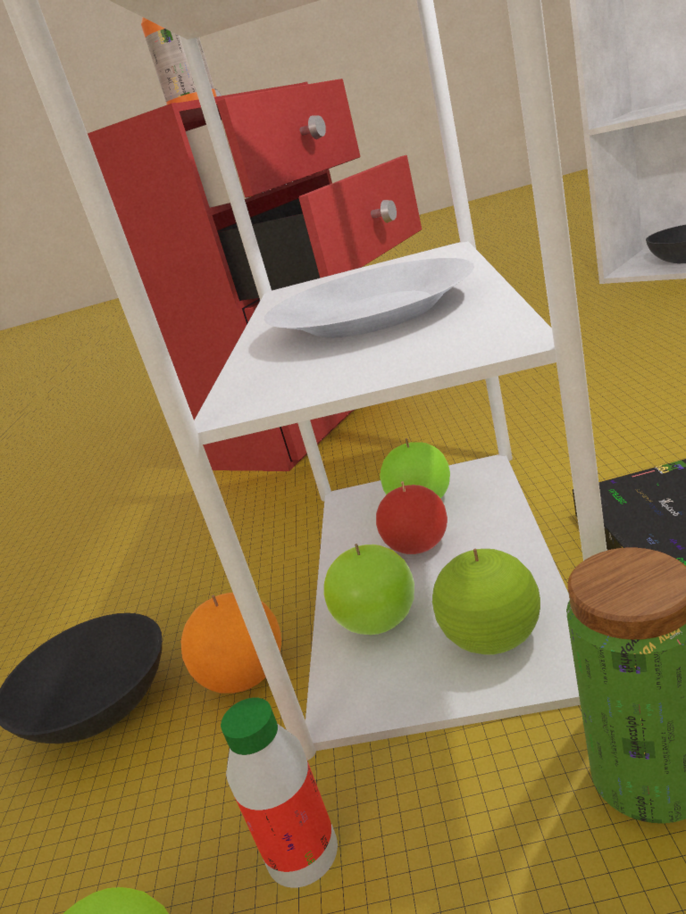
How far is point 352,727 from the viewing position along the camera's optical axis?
0.524m

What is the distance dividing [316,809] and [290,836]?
0.070 feet

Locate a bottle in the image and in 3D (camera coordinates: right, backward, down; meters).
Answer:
(278, 794), at (-0.036, -0.400, 0.190)

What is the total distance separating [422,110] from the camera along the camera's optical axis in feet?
9.313

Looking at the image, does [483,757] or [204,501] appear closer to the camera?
[204,501]

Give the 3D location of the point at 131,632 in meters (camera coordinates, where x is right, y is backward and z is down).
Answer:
(-0.199, -0.670, 0.165)

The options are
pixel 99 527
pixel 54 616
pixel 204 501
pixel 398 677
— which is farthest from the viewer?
pixel 99 527

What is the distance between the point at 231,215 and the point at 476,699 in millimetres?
853

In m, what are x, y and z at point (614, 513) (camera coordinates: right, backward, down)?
(0.244, -0.641, 0.051)

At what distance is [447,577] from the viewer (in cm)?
54.1

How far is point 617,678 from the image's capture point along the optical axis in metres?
0.366

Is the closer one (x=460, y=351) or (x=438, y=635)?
(x=460, y=351)

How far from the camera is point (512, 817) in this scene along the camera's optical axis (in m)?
0.436

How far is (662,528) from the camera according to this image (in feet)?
1.980

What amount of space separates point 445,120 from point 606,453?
15.62 inches

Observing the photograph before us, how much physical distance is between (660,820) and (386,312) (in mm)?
349

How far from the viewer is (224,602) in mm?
589

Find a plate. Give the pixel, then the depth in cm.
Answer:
(370,298), 60.0 cm

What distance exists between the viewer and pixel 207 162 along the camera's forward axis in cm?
82.3
